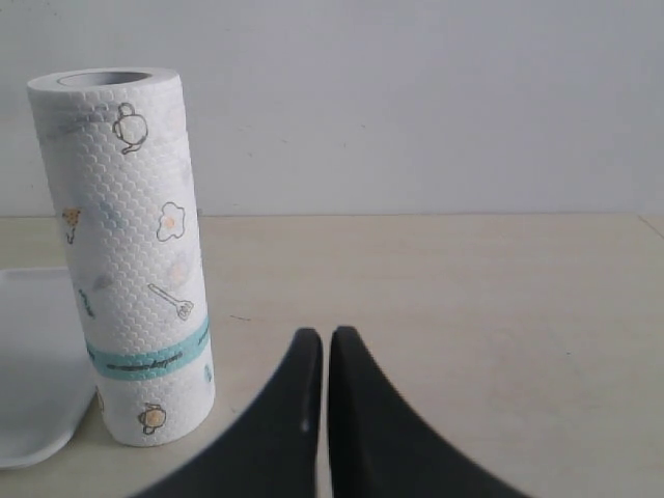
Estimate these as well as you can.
Query: Please estimate the real-world length of the paper towel roll located at (111, 125), taking its longest visible dimension. Answer in centimeters. Tell me briefly.
Result: Somewhere around 25.6 cm.
Query: the depth at the paper towel roll located at (111, 125)? Answer in centimeters. Tell me briefly.
Result: Approximately 27.2 cm.
